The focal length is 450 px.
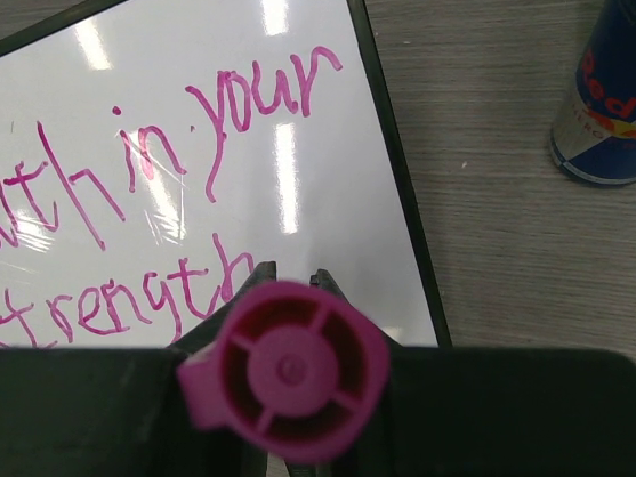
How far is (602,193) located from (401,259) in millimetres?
128

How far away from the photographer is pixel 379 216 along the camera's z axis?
0.173m

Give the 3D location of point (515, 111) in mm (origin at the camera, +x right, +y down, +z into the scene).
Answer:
(111, -72, 253)

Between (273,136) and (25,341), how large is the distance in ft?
0.576

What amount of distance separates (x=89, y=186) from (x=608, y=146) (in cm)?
22.2

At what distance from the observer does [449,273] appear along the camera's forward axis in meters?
0.244

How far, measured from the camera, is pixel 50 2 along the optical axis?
39.5cm

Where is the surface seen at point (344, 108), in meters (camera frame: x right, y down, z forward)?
(0.009, -0.047, 0.160)

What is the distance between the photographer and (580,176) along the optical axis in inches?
8.92

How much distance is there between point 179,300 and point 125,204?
0.162 ft

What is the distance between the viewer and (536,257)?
0.767ft

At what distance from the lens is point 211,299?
0.200 metres

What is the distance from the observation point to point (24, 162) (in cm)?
18.8

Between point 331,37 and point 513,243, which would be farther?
point 513,243

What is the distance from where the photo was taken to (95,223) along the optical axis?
19.4 cm

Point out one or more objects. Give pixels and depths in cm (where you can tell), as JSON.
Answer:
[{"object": "Red Bull can", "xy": [616, 89], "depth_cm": 16.0}, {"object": "pink-capped marker", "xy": [288, 370]}]

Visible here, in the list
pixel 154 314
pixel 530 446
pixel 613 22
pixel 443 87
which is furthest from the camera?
pixel 443 87

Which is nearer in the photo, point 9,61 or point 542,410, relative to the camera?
point 542,410
